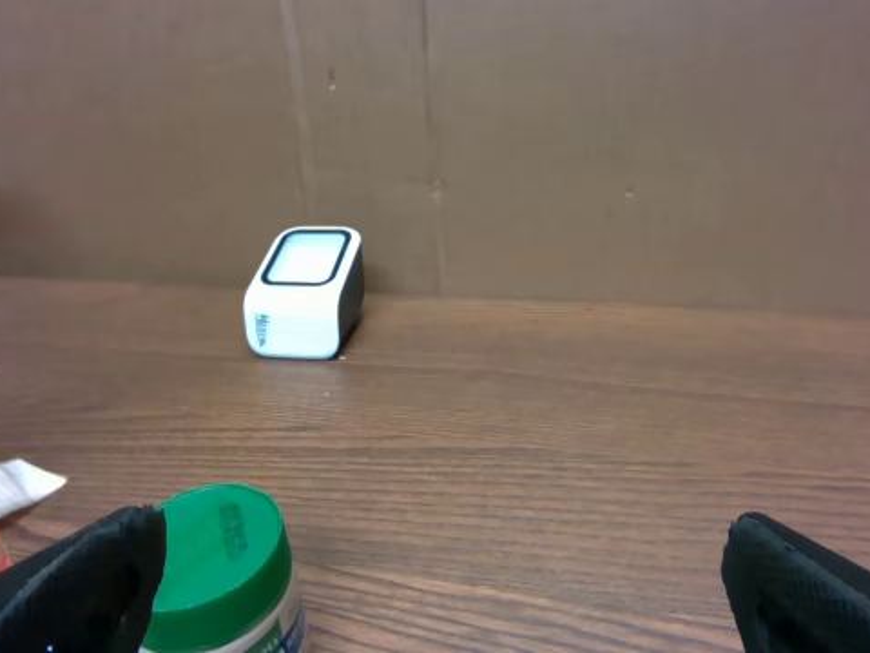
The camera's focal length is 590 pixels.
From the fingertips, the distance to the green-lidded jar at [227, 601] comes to 16 cm.
